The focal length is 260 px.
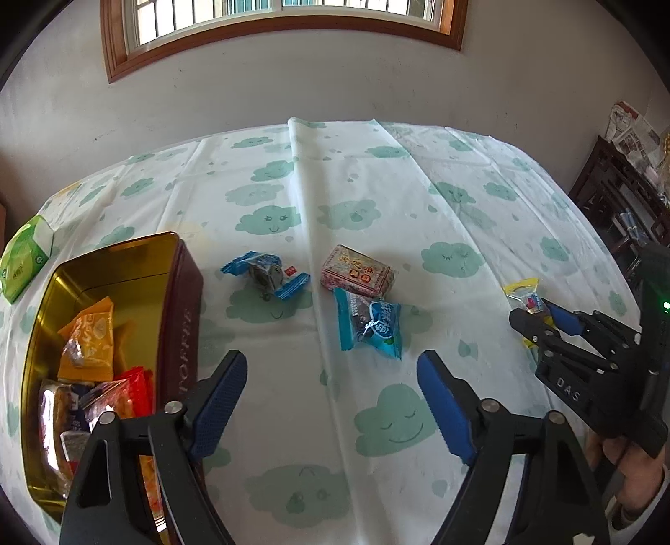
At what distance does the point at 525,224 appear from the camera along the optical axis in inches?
10.83

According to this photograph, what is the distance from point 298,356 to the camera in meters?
0.172

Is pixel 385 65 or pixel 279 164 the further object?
pixel 385 65

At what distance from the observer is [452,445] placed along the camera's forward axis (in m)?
0.068

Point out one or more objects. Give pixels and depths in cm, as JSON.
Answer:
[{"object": "tablecloth", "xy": [377, 201], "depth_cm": 27.3}]

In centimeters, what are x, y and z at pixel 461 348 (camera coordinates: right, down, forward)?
(9.9, 4.9, 17.7)

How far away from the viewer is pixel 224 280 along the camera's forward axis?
0.676 ft

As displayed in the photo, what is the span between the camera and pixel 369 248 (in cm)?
23.1

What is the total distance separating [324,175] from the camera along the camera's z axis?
30.1 centimetres

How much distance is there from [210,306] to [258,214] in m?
0.113

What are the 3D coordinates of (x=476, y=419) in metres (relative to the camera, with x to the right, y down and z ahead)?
(0.045, 0.042, 0.064)

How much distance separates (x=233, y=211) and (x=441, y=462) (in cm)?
29.6

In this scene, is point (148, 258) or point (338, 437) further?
point (148, 258)

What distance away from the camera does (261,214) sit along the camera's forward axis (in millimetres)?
256

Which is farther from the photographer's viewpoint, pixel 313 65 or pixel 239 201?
pixel 313 65

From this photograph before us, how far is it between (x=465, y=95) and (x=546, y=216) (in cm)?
103.8

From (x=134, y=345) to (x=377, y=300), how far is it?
0.664ft

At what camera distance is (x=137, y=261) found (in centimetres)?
18.2
